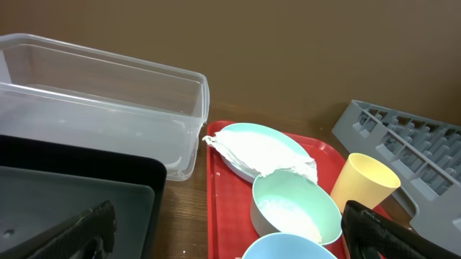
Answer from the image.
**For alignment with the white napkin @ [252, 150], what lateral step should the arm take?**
Should be 4.1 centimetres right.

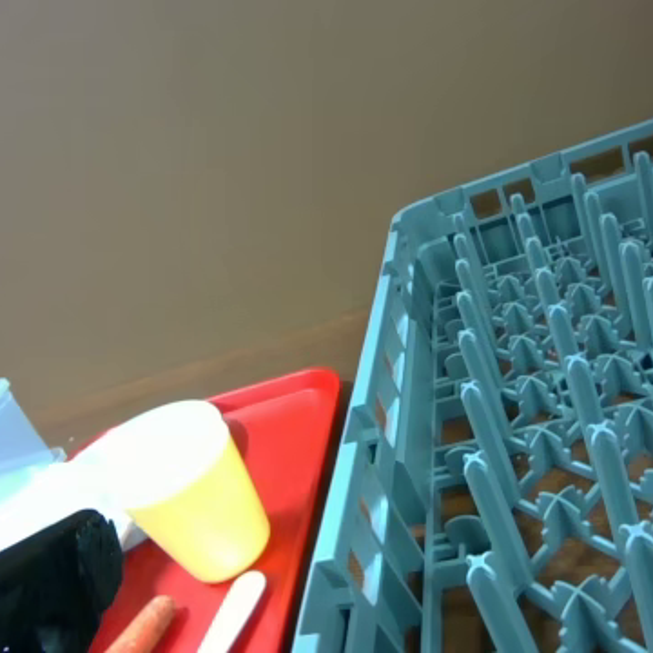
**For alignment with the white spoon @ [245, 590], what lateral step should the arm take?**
Should be 8.7 centimetres left.

